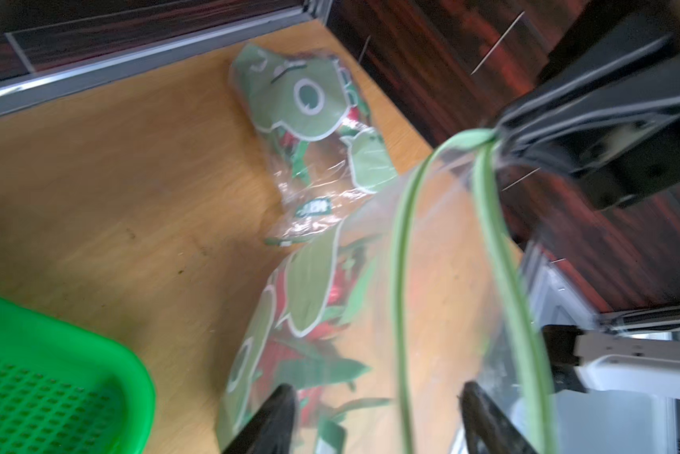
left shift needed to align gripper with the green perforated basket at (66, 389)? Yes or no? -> Yes.
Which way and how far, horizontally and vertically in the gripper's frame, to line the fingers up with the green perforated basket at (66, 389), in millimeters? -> Left 294 millimetres, down 144 millimetres.
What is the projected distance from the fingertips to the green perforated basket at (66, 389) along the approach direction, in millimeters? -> About 108 millimetres.
